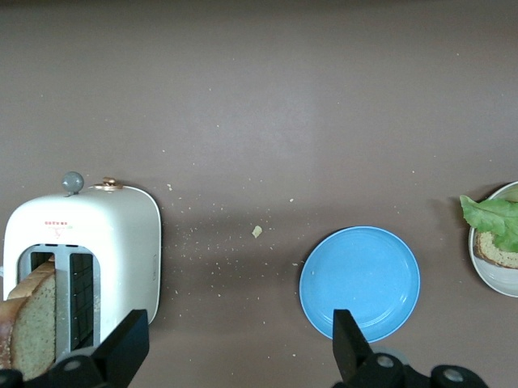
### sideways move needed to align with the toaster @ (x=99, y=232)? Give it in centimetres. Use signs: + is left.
17

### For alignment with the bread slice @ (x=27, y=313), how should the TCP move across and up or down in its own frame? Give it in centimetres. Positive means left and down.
(22, 6)

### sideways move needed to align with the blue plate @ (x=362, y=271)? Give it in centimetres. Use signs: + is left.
-18

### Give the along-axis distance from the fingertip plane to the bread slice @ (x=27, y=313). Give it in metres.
0.13

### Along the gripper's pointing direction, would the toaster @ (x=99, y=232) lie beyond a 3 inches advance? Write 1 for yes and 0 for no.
1

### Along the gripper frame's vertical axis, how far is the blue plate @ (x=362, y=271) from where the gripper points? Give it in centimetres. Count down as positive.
9

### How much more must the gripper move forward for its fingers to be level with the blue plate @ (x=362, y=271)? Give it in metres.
0.35

